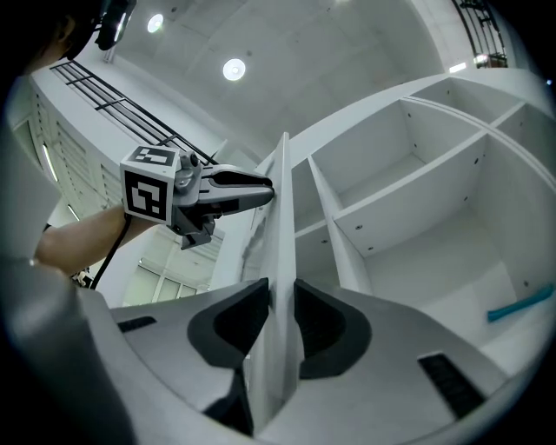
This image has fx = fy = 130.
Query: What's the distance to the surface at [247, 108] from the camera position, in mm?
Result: About 3226 millimeters from the camera.
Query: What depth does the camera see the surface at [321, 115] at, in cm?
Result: It's roughly 367.3 centimeters from the lens.
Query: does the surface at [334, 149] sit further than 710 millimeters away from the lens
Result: nope
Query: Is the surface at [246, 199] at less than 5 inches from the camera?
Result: nope
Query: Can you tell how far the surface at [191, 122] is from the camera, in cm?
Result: Estimated at 271.6 centimeters.
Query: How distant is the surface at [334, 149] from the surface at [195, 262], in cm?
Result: roughly 408.9 centimeters
